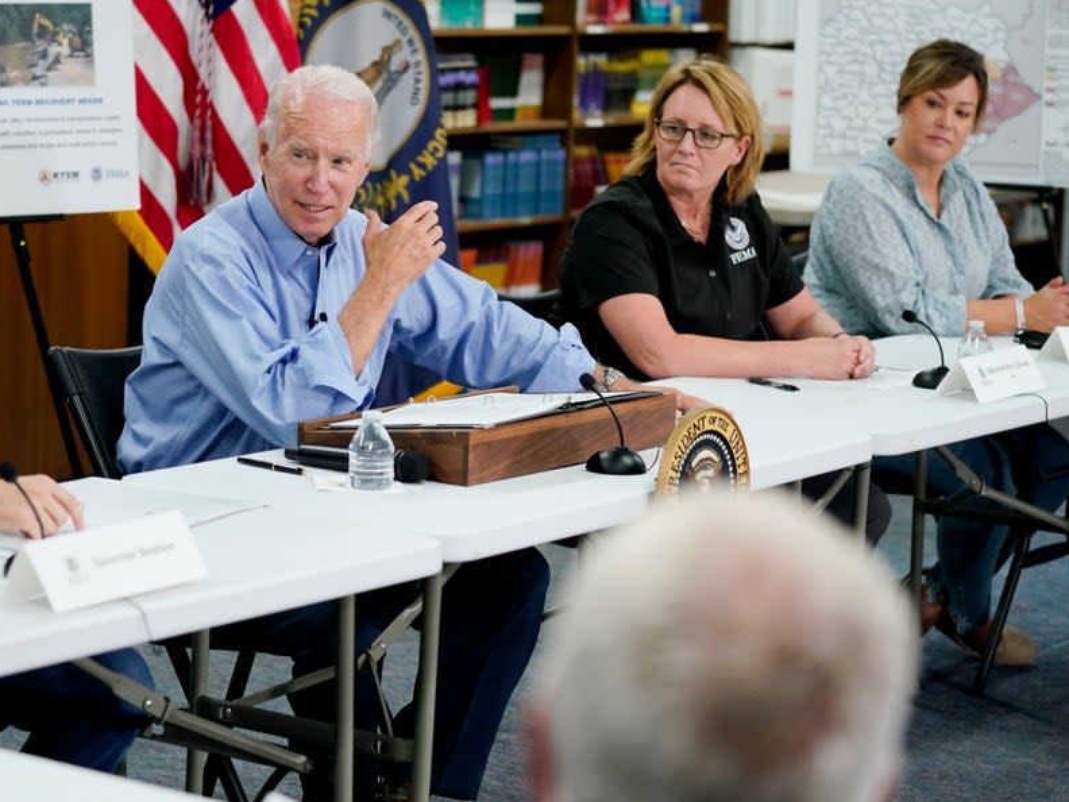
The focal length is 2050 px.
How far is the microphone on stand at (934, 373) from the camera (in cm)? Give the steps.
Edge pixels: (912, 310), (925, 389)
Physical size ≈ 15.3 cm
Apparent size = √((925 − 912)² + (389 − 310)²) = 80 px
Distance = focal length × physical size ÷ apparent size = 2050 × 15.3 ÷ 80 = 392.1 cm
